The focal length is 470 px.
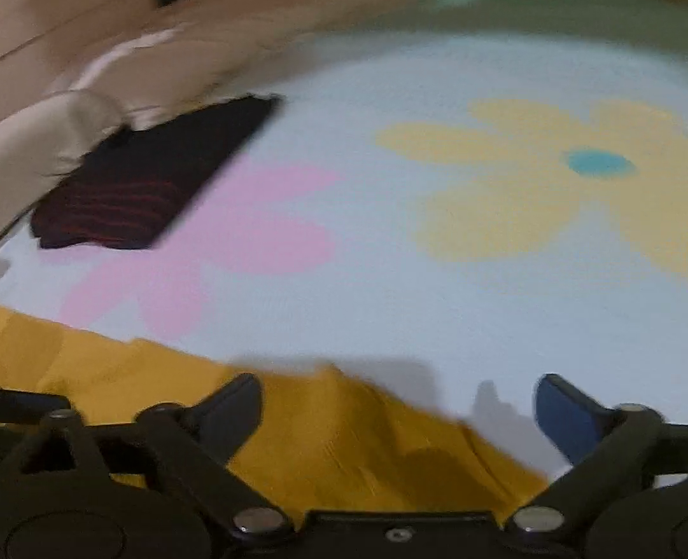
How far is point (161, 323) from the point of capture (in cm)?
26.1

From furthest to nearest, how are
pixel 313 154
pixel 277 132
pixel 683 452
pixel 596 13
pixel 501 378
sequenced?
pixel 596 13 → pixel 277 132 → pixel 313 154 → pixel 501 378 → pixel 683 452

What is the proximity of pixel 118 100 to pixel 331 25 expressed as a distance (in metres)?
0.363

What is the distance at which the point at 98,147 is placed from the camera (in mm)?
467

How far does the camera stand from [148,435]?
0.084 metres

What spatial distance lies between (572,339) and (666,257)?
3.13 inches

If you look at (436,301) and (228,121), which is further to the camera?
(228,121)

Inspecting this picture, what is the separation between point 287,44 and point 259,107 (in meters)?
0.256

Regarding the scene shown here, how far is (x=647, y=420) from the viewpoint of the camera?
78 mm

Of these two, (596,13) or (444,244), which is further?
(596,13)

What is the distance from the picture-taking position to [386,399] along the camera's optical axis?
7.50 inches

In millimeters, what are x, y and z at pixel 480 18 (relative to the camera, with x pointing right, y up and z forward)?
(188, 383, 604)

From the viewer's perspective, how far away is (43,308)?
1.006 feet

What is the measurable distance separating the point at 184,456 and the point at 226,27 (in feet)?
2.226

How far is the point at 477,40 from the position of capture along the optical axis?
52.4 centimetres

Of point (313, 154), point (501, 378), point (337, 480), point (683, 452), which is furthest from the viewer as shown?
point (313, 154)

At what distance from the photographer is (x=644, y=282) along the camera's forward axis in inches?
7.92

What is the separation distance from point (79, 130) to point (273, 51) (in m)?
0.302

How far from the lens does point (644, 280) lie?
20.2cm

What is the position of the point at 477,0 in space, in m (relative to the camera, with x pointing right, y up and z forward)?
(0.212, 0.475, 0.692)

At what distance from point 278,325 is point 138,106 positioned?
0.428 metres

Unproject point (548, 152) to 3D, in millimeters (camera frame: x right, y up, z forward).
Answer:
(141, 90, 305)
